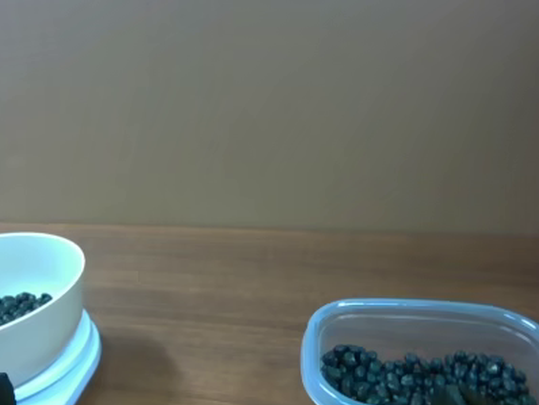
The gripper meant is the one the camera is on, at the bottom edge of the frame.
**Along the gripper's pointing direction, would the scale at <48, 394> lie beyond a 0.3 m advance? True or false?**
False.

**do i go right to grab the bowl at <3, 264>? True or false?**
False.

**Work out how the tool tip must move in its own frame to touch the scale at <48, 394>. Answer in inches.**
5.4 in to the left; 6.6 in down; 7.0 in forward.

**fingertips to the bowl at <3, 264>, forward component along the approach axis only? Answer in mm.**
280 mm.

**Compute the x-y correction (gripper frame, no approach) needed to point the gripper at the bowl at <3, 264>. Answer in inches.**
8.1 in to the left; 4.4 in down.

